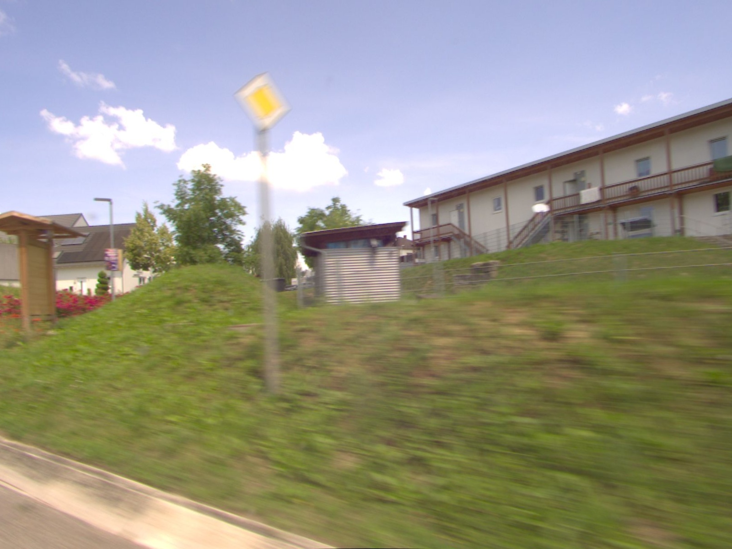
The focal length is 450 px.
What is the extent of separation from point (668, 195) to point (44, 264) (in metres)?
28.9

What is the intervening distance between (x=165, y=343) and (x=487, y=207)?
110 ft

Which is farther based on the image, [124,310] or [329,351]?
[124,310]

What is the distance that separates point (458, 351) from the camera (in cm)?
390

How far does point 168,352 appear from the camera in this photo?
20.6 ft

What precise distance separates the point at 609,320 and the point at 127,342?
6.50 meters

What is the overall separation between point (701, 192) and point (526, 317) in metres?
27.5

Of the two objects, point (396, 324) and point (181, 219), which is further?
point (181, 219)

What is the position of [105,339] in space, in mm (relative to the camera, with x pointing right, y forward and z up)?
(-4184, 7221, -1004)

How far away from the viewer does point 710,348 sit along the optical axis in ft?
10.4

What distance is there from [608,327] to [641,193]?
27.4m

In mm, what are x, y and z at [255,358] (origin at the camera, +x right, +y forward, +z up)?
(-1325, 5366, -966)

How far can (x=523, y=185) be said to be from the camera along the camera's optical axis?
34181 mm

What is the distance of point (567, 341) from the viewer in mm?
3558

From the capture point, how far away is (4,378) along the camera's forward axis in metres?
5.74

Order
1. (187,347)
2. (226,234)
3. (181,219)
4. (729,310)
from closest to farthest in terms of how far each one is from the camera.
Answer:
1. (729,310)
2. (187,347)
3. (181,219)
4. (226,234)

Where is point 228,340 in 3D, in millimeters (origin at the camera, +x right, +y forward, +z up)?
(-1854, 6073, -859)

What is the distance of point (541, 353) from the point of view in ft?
11.6

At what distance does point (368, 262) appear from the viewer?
13099mm

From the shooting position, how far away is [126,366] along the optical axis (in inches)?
231

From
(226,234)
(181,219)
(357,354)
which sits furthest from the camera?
(226,234)

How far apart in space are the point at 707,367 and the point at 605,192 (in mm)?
28350

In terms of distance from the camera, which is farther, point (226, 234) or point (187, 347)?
point (226, 234)
